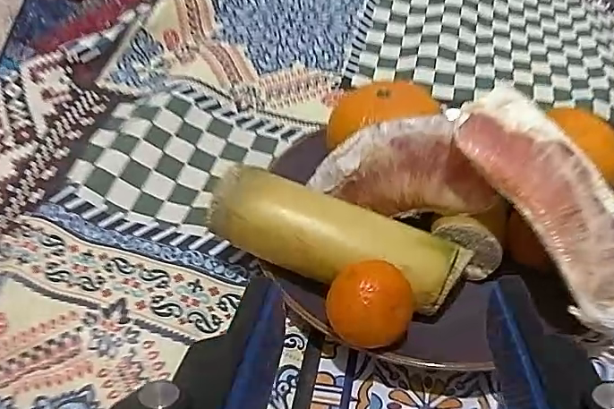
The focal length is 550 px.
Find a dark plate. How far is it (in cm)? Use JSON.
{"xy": [459, 335], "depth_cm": 22.6}
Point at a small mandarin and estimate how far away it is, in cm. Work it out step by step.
Position in the image: (370, 302)
Endpoints: (370, 259), (370, 349)
Size in the image = 349 − 259 = 90 px
Physical size ≈ 3.4 cm
Depth = focal length × physical size ÷ size in the image = 550 × 3.4 ÷ 90 = 20.8 cm
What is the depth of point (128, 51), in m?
0.36
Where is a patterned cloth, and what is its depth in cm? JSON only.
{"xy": [476, 23], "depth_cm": 45.2}
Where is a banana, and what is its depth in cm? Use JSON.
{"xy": [326, 223], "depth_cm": 22.5}
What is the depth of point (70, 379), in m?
0.19
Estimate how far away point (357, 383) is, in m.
0.22
